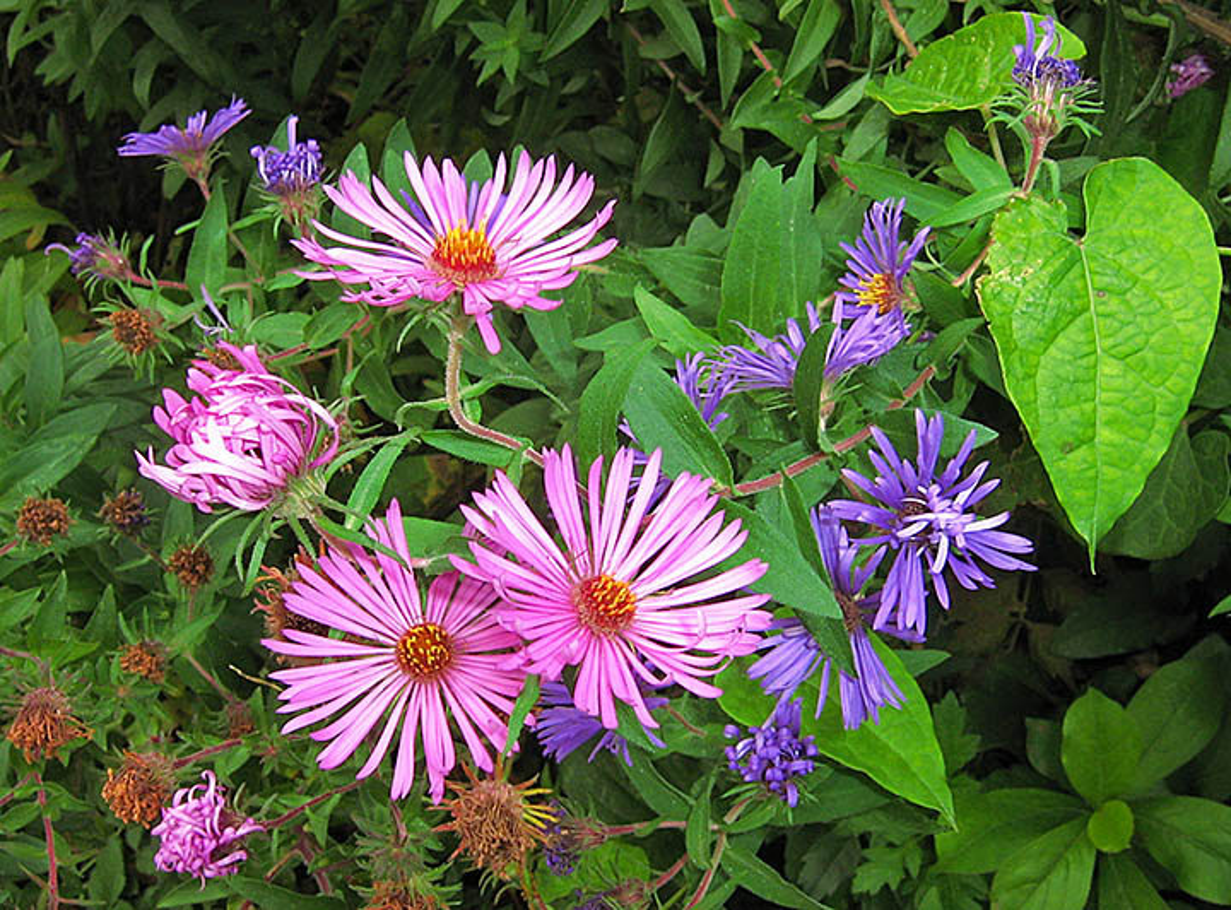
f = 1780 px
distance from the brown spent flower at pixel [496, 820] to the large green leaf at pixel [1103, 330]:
11 centimeters.
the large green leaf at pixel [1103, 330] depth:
26 centimeters.
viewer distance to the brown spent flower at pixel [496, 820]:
25 centimeters.
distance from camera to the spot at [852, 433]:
27 centimeters.
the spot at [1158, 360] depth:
25 centimeters.
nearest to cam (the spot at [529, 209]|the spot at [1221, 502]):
The spot at [529, 209].
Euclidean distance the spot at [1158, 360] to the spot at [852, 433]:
4 centimeters.
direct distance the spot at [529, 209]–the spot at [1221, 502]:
14 centimeters.
